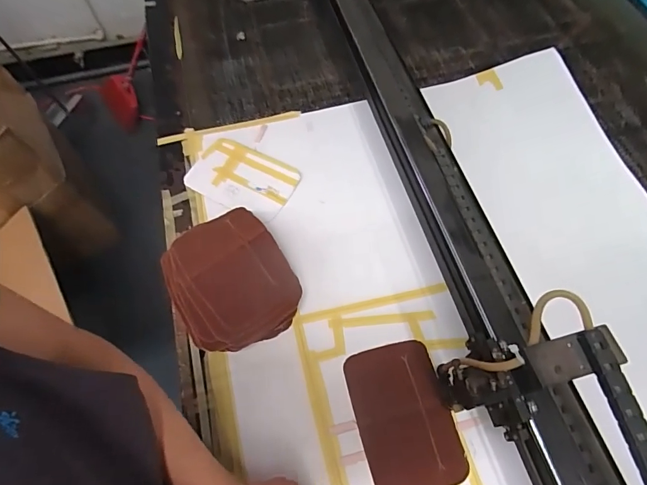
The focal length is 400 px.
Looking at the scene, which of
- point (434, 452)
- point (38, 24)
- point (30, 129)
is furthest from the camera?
point (38, 24)

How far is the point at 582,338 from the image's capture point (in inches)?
15.17

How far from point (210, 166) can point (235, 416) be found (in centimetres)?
43.8

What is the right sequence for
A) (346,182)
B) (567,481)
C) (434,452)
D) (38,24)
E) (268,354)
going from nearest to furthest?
(567,481) → (434,452) → (268,354) → (346,182) → (38,24)

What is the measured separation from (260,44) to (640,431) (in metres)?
0.92

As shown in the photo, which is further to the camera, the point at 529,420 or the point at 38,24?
the point at 38,24

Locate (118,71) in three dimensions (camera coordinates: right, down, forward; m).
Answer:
(-0.858, -0.716, 1.715)

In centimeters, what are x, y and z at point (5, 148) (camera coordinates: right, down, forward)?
(-77.4, -22.9, 100.1)

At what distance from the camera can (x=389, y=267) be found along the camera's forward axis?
672 mm

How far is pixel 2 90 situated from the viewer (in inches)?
47.26

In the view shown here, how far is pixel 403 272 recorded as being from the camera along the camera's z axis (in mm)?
667

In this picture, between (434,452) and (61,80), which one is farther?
(61,80)

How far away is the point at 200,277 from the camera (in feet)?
1.93

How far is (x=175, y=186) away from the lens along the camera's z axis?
0.74 metres

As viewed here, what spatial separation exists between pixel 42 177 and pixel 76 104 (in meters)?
0.71

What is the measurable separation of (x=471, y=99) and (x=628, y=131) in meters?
0.30

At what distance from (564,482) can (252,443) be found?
37.5 centimetres

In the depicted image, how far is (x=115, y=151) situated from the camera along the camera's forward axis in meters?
1.60

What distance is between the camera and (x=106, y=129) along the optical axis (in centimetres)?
161.5

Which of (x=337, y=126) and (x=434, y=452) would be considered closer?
(x=434, y=452)

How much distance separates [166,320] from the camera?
60.61 inches

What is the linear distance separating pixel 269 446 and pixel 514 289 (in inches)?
15.42

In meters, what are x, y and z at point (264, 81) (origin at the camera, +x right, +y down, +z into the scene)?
(-0.124, -0.338, 0.854)
